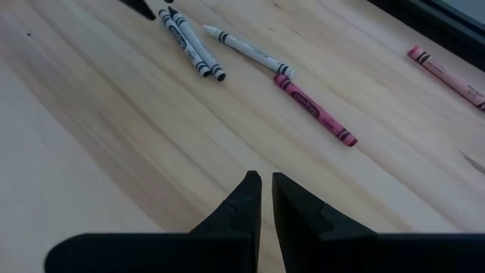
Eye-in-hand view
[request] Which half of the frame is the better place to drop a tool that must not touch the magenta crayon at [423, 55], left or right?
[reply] Left.
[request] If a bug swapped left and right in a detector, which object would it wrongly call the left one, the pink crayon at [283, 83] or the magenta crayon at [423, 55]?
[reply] The magenta crayon.
